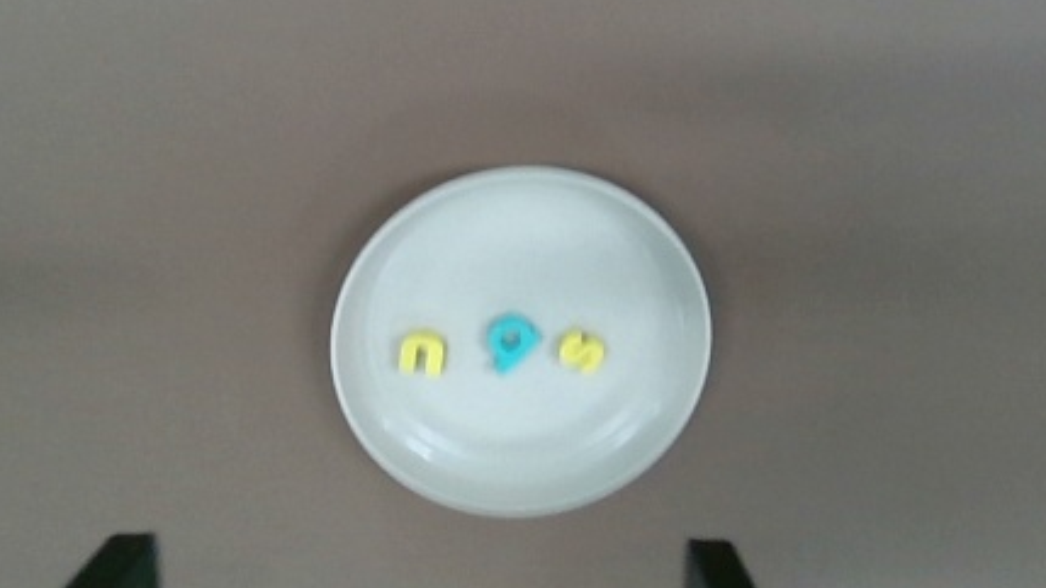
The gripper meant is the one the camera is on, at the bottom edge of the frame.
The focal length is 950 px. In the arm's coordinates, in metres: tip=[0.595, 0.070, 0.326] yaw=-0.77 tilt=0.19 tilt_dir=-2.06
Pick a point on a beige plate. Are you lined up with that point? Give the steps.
Beige plate: pixel (441, 450)
Where the gripper would land: (428, 149)
Offset right in the picture ≈ 0.002 m
Offset up in the picture ≈ -0.170 m
Picture right, in the arm's axes = (cos(yaw), sin(yaw)) = (cos(-0.77), sin(-0.77)) = (0.718, -0.696)
Picture up, in the arm's axes = (-sin(yaw), cos(yaw)) = (0.696, 0.718)
Move = offset right · picture right + offset up · picture up = 0.002 · (0.718, -0.696) + (-0.170) · (0.696, 0.718) = (-0.117, -0.123) m
New position = tip + move = (0.595, 0.070) + (-0.117, -0.123) = (0.478, -0.053) m
Length of the move = √((-0.117)² + (-0.123)²) = 0.170 m
Lined up (within 0.02 m)? 0.170 ≥ 0.02, so no
